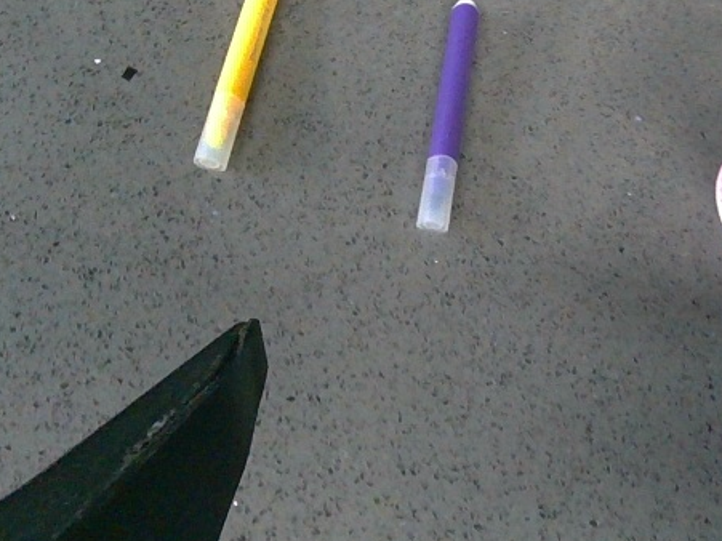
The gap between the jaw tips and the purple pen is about two hundred forty-eight millimetres.
